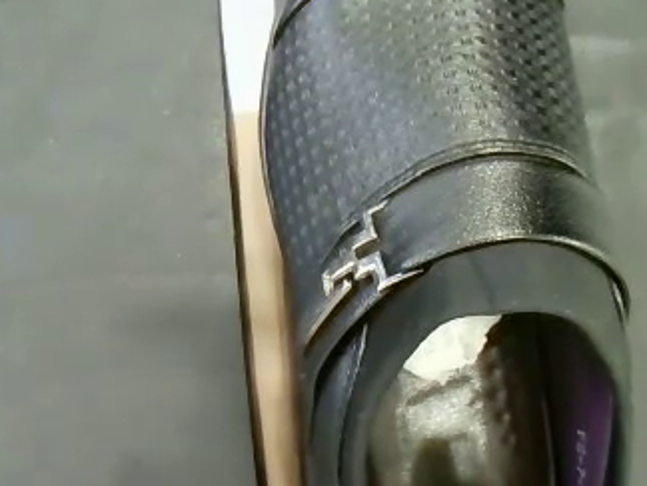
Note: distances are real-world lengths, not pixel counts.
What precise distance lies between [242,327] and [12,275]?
7.7 centimetres

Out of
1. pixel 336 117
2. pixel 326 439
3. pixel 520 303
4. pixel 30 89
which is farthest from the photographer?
pixel 30 89

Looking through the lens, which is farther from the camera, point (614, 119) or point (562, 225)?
point (614, 119)

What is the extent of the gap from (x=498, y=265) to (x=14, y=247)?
6.15 inches

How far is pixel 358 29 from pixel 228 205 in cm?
7.0

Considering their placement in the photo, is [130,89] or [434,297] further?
[130,89]

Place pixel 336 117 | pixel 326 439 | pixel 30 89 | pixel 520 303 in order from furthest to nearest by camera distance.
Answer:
pixel 30 89, pixel 336 117, pixel 326 439, pixel 520 303

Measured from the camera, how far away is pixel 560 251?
5.63 inches

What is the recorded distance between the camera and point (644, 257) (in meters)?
0.24

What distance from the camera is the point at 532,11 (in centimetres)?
19.1

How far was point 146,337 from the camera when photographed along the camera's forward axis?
8.81 inches

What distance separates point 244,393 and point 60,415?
0.202 ft

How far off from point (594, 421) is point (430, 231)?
0.07 meters

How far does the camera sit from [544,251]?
5.59 inches

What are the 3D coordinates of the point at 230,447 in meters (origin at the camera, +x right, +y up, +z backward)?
(-0.030, -0.066, -0.226)

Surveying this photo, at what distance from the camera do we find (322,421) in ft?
0.54

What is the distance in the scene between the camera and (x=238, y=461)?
0.744 ft

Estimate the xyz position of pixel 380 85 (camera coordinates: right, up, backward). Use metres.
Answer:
(0.014, 0.040, -0.180)

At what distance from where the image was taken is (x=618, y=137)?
237 mm

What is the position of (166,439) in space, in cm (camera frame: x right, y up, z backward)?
(-5.1, -6.3, -22.5)

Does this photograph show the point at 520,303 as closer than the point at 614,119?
Yes

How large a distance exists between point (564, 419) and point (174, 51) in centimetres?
16.1

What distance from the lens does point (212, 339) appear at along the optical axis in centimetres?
22.5
